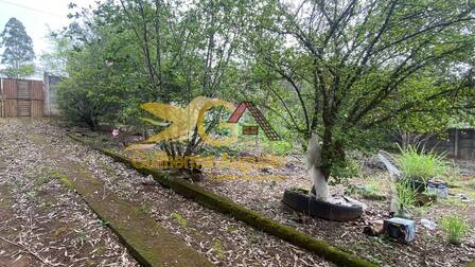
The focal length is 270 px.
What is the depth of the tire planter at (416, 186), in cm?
354.0
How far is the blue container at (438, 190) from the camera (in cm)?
372.7
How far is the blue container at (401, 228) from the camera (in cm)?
229.9
